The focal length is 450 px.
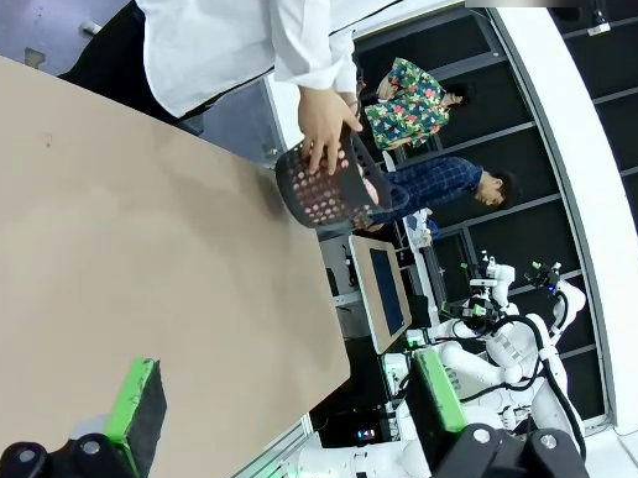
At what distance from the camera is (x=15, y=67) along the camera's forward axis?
431mm

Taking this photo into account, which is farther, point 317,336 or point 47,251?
point 317,336

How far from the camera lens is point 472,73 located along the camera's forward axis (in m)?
3.86

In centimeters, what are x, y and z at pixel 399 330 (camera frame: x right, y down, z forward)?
(49.8, 55.6, 267.7)

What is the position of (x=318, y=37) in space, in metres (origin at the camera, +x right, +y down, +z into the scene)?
(0.003, -0.323, 0.672)

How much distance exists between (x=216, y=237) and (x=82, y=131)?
12.95 inches

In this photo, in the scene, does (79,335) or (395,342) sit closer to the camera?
(79,335)

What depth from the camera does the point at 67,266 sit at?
0.46 meters

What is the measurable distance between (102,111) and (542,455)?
2.146 ft

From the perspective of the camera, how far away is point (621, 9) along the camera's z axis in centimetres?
318.9

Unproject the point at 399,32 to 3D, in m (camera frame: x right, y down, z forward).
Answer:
(0.817, -2.018, 4.047)

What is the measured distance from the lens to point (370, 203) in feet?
3.09

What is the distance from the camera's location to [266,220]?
102.1 centimetres

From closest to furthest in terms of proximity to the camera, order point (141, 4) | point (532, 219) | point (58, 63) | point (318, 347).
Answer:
1. point (141, 4)
2. point (318, 347)
3. point (58, 63)
4. point (532, 219)

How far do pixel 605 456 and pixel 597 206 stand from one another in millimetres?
2100

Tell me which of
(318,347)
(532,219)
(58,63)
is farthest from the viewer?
(532,219)

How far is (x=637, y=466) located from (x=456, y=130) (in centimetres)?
329.3

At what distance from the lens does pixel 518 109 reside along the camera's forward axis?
3743 mm

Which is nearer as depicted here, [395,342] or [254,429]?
[254,429]

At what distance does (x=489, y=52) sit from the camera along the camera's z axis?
12.412ft

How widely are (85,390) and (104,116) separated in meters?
0.38

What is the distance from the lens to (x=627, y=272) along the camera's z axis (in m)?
3.27

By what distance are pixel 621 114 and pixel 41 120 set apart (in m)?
4.30
